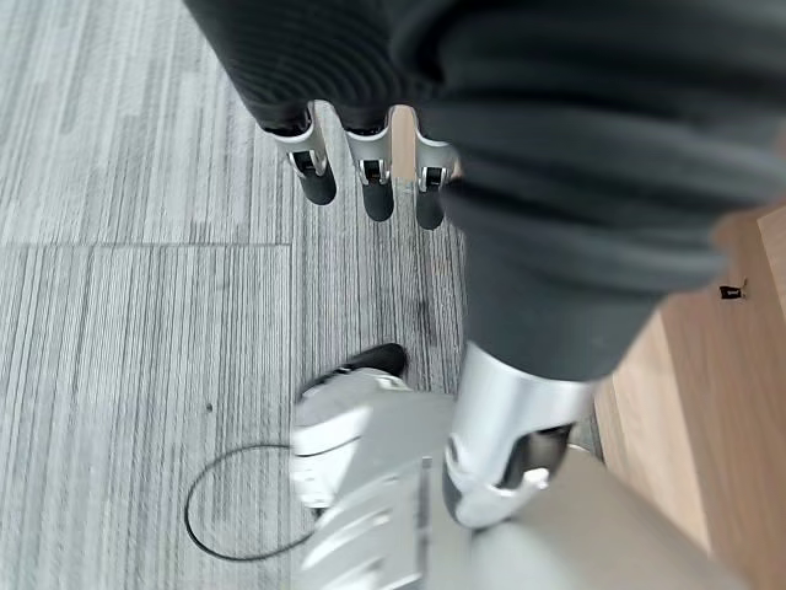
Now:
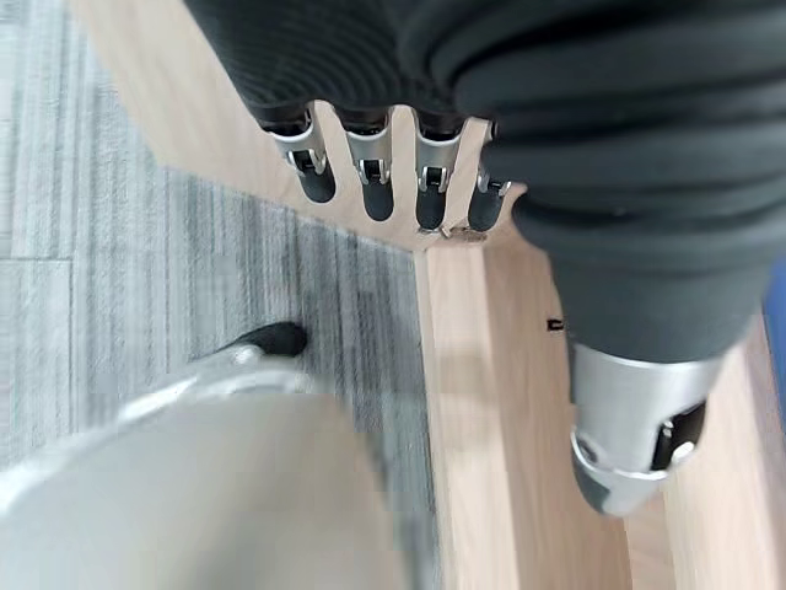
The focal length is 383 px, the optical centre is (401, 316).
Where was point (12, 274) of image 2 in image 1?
[250, 256]
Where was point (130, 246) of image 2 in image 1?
[331, 233]
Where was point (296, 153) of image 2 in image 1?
on the gripper
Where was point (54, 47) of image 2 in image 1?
hidden
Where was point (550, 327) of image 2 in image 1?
[725, 295]
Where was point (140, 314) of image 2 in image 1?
[339, 287]
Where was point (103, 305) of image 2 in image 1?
[313, 280]
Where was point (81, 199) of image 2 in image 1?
[297, 200]
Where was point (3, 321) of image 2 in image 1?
[243, 292]
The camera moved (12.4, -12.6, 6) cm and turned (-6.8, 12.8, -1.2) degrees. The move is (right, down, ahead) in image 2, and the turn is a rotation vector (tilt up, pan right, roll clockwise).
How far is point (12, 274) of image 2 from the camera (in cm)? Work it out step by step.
Same point in image 1: (250, 256)
Lens distortion: small
With the camera's turn undone = (250, 256) rotated by (6.8, -12.8, 1.2) degrees = (135, 192)
Disparity in x = 135 - 12 = 123 px
Pixels from centre = 135 - 401 = -266 px
Depth = (focal length * move right - pixels from centre * move ahead) / disparity = (383 * 12.4 - (-266) * 6) / 123 = (4749.2 - (-1596)) / 123 = 6345.2 / 123 = 51.6 cm
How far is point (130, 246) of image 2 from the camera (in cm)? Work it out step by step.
Same point in image 1: (331, 233)
Lens distortion: small
With the camera's turn undone = (331, 233) rotated by (6.8, -12.8, 1.2) degrees = (235, 173)
Disparity in x = 235 - 130 = 105 px
Pixels from centre = 235 - 401 = -166 px
Depth = (focal length * move right - pixels from centre * move ahead) / disparity = (383 * 12.4 - (-166) * 6) / 105 = (4749.2 - (-996)) / 105 = 5745.2 / 105 = 54.7 cm
